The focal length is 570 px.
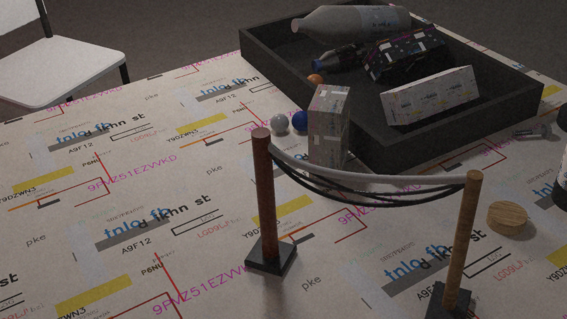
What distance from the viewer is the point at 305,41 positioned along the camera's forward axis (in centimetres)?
151.6

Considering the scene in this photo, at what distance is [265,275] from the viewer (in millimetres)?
876

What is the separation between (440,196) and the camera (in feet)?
2.27

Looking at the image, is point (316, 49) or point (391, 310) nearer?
point (391, 310)

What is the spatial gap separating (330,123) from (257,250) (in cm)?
25.2

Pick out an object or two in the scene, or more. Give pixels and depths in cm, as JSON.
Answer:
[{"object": "bolt", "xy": [542, 131], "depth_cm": 111.6}, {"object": "ball", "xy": [279, 123], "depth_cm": 115.7}, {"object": "box", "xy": [329, 128], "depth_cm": 98.1}]

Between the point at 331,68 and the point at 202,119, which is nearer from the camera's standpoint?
the point at 202,119

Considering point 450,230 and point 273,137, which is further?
point 273,137

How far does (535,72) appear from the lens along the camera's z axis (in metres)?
1.34

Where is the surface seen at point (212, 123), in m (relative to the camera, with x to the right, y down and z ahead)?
(-0.154, -0.079, 1.225)

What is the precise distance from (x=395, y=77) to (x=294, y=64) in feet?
0.83

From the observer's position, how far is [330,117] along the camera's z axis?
0.97m

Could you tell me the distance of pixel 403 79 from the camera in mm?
1332

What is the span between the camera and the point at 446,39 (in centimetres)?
133.8

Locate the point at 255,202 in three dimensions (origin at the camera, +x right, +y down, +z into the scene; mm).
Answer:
(-49, 76, 1013)

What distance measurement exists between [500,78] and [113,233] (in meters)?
0.86

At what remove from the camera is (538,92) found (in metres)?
1.15

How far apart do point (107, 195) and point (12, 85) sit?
1160 mm
